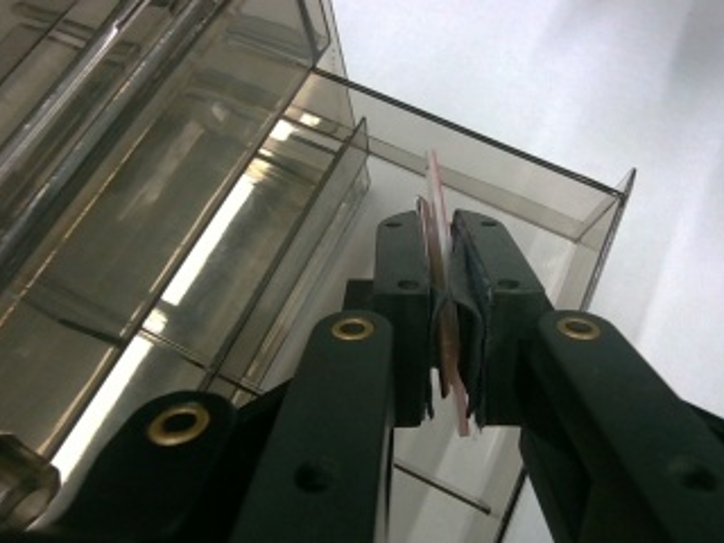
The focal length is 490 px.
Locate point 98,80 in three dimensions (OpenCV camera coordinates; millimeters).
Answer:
(-38, -27, 73)

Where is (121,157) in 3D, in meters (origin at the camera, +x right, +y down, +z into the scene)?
(-0.036, -0.017, 0.075)

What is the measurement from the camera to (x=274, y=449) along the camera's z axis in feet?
0.184

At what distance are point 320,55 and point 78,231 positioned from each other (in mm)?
67

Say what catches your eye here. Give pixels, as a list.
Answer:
- thin pink card (440, 227)

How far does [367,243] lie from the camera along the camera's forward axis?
0.568 ft

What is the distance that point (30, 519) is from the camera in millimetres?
73

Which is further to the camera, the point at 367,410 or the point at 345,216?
the point at 345,216

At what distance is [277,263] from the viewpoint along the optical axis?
13.6 centimetres

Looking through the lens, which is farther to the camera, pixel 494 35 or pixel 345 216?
pixel 494 35

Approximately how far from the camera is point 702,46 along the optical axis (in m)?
0.185

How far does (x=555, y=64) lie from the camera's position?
19.1cm

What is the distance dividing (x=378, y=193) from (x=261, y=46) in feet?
0.296

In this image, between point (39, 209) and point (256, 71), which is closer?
point (39, 209)

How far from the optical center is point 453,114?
0.619ft

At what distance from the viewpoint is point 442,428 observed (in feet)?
0.485

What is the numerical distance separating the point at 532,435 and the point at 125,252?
73mm

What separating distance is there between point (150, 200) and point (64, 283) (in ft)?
0.062
